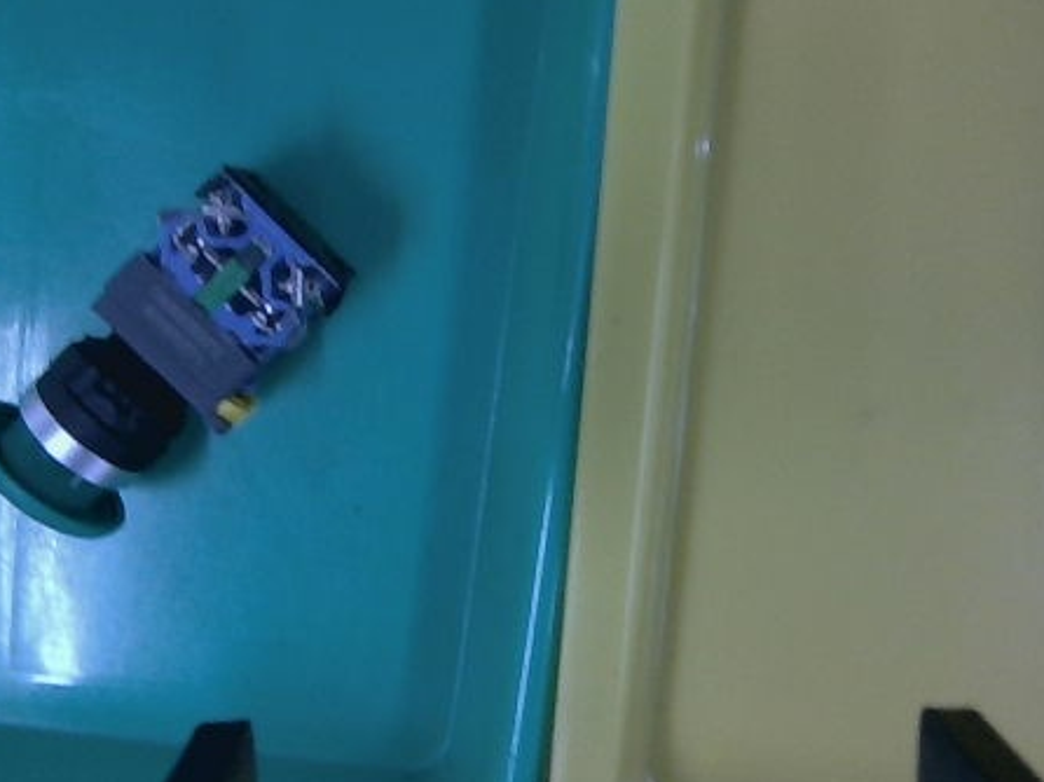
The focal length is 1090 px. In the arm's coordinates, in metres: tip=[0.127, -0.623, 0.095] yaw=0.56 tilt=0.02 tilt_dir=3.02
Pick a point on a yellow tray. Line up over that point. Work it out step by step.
Yellow tray: pixel (911, 403)
Spot straight below the gripper: (562, 604)
Offset right in the picture ≈ 0.081 m
Offset up in the picture ≈ 0.034 m
Picture right, in the arm's axes = (cos(yaw), sin(yaw)) = (cos(0.56), sin(0.56)) = (0.847, 0.531)
Picture up, in the arm's axes = (-sin(yaw), cos(yaw)) = (-0.531, 0.847)
Move = offset right × picture right + offset up × picture up = 0.081 × (0.847, 0.531) + 0.034 × (-0.531, 0.847) = (0.051, 0.072) m
Goal = tip + move = (0.127, -0.623) + (0.051, 0.072) = (0.178, -0.551) m
Length of the move = √(0.051² + 0.072²) = 0.088 m
Lined up to begin with (within 0.02 m)? 0.088 ≥ 0.02, so no
